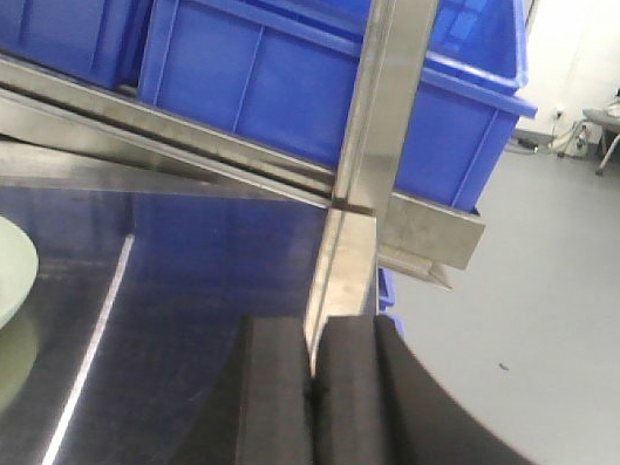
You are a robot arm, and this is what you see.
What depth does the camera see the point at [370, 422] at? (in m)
About 0.089 metres from the camera.
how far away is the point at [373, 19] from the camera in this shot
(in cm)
57.1 centimetres or so.
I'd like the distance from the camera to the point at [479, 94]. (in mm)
I'd estimate 645 millimetres.
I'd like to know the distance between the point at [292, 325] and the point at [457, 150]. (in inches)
~23.9 inches
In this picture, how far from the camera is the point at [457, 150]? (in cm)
67.9 centimetres or so.
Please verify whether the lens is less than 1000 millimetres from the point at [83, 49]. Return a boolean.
true
